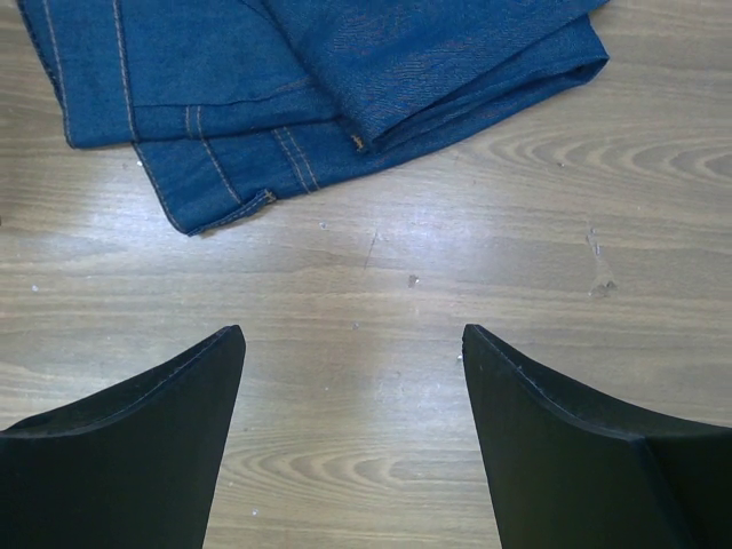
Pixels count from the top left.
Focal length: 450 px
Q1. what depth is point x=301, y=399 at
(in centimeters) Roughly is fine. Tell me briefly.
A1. It's 29 cm away.

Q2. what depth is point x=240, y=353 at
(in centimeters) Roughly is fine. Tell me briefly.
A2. It's 15 cm away.

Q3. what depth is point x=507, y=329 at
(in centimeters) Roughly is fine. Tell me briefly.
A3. It's 29 cm away.

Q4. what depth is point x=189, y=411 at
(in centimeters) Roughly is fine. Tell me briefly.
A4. It's 11 cm away.

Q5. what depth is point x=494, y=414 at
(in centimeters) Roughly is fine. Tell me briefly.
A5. It's 11 cm away.

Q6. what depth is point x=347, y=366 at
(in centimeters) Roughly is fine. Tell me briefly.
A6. It's 29 cm away.

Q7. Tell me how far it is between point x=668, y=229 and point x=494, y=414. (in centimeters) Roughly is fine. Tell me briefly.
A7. About 26 cm apart.

